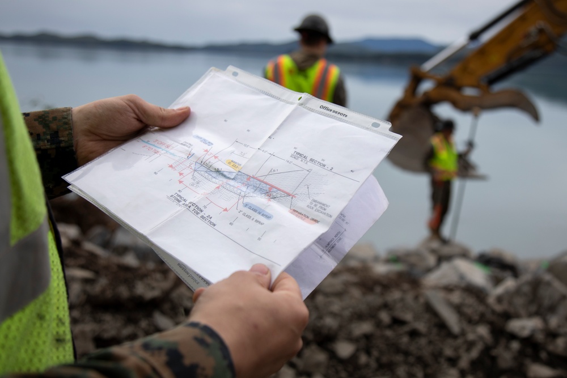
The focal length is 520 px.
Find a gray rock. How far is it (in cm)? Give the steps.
Position in the image: (458, 275)
Opposite edges: (426, 275), (489, 277)
Size in pixels = √((489 - 426)² + (277 - 275)²) = 63 px
Real size ≈ 60.6 cm
Depth = focal length · real size / size in pixels = 520 · 60.6 / 63 = 500.2 cm
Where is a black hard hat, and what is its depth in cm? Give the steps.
Position in the image: (315, 26)
Opposite edges: (301, 21), (332, 39)
Size in pixels = √((332 - 301)² + (39 - 21)²) = 36 px
Real size ≈ 29.7 cm
Depth = focal length · real size / size in pixels = 520 · 29.7 / 36 = 429.0 cm
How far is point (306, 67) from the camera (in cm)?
430.5
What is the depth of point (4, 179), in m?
1.655
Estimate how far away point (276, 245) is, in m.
1.943
